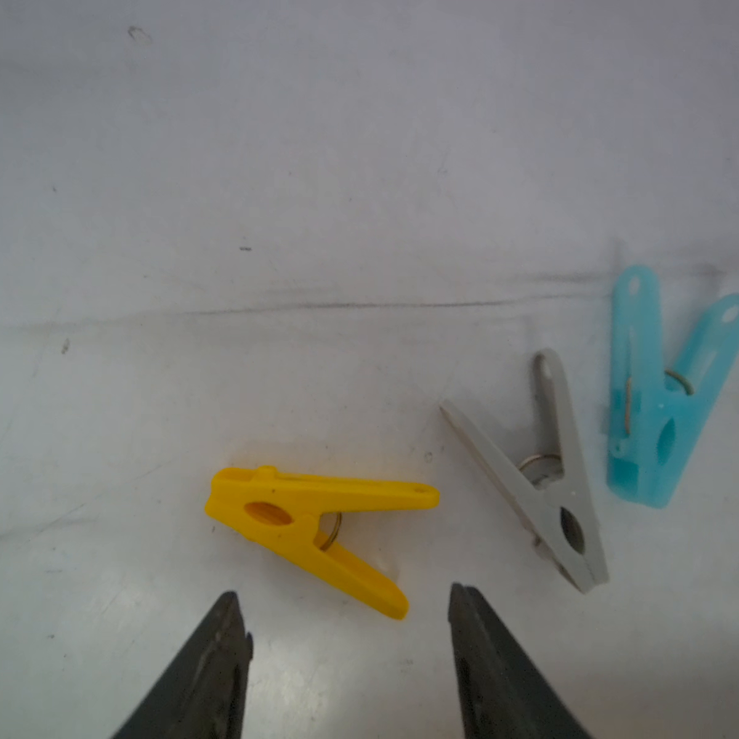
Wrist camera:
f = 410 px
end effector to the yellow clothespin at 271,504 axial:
1.4 centimetres.
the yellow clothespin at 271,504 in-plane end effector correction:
Left 1.5 centimetres and up 1.6 centimetres.
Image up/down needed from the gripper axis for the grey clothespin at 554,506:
Up.
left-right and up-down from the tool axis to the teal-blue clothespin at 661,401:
Right 8.3 centimetres and up 3.3 centimetres.
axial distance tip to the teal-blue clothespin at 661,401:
2.9 centimetres.
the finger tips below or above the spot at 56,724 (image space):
Above.
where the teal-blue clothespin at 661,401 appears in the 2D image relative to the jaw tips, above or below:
Above.
